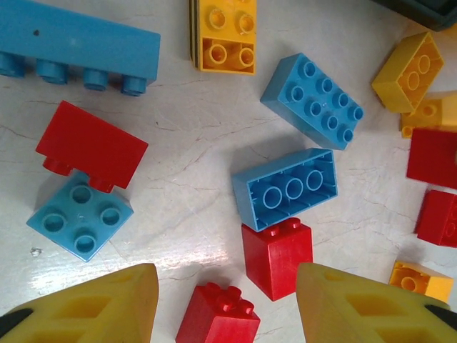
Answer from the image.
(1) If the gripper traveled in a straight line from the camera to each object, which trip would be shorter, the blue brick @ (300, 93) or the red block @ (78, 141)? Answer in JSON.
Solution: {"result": "the red block"}
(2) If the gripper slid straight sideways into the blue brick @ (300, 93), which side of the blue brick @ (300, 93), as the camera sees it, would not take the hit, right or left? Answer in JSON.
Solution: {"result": "right"}
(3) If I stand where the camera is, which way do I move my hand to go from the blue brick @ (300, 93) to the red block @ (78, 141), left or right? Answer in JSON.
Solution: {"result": "left"}
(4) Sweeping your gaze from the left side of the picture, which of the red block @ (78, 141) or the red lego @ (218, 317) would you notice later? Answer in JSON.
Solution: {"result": "the red lego"}
